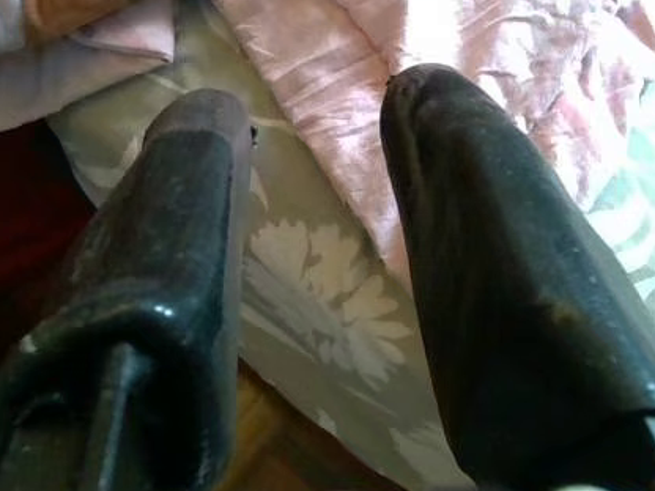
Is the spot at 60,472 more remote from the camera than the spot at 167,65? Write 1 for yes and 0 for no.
0
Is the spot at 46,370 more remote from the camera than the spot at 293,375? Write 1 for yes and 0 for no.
0
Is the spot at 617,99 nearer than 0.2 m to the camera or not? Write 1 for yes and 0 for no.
0
